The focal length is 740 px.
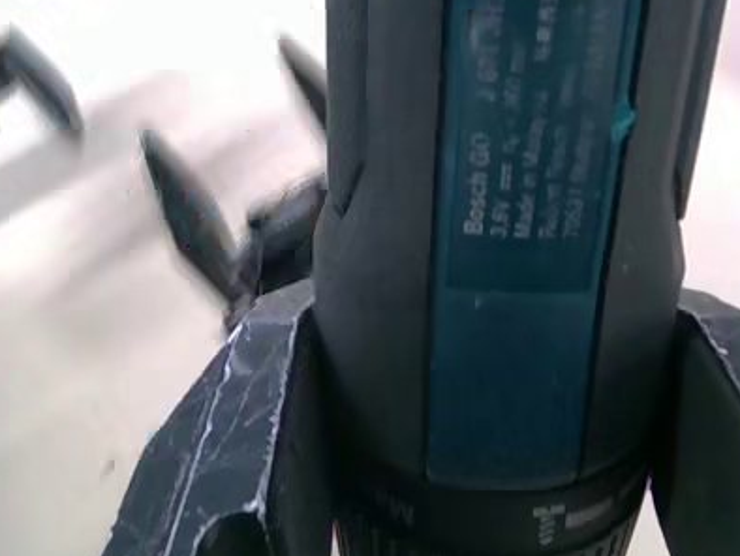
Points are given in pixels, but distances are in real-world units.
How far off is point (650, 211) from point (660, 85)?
0.43 inches

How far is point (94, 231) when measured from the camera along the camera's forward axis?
39.0 cm

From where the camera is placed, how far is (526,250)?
0.201 ft

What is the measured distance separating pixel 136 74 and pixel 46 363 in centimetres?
20.2

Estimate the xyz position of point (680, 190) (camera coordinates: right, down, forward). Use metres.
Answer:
(0.027, -0.008, 0.062)

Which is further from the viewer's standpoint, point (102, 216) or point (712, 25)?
point (102, 216)

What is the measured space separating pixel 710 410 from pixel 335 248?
0.037m

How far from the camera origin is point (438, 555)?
7.6cm

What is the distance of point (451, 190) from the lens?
6.0 centimetres

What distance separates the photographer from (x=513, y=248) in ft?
0.201

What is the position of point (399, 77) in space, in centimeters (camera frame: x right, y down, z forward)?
(0.2, -1.6, 5.9)

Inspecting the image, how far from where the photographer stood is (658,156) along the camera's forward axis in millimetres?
59

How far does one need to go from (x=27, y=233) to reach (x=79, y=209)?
1.22 inches

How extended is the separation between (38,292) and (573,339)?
1.186 feet

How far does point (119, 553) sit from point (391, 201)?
0.112ft

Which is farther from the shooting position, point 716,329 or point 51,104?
point 51,104

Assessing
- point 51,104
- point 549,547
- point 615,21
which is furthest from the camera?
point 51,104

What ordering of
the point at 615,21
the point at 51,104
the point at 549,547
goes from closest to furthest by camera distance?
the point at 615,21
the point at 549,547
the point at 51,104

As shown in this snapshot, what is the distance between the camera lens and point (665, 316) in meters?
0.068

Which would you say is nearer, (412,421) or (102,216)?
(412,421)

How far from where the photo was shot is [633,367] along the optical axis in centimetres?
6.8

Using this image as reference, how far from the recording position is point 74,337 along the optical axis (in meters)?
0.353

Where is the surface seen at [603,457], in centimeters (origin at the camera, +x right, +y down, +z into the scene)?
(2.3, 1.7, 7.2)
